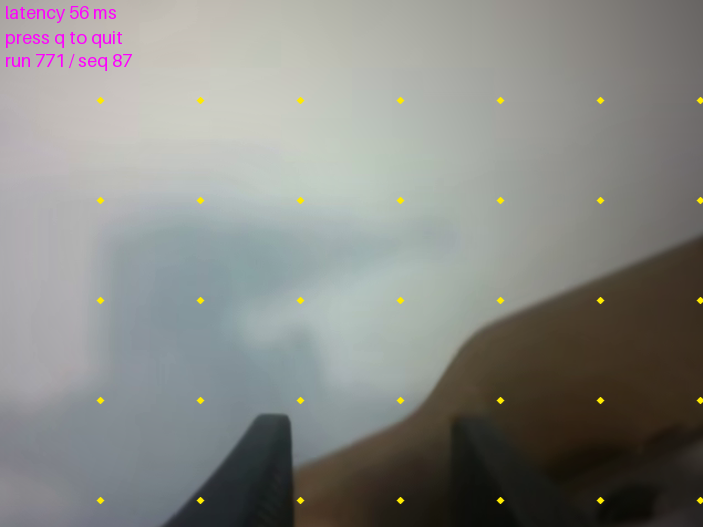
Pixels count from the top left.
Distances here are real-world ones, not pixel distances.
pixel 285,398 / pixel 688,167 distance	22 centimetres
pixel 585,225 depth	32 centimetres
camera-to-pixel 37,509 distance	28 centimetres
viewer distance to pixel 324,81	33 centimetres
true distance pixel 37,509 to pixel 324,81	23 centimetres
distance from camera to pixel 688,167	32 centimetres
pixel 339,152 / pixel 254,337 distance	10 centimetres
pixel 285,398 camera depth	29 centimetres
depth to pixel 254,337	30 centimetres
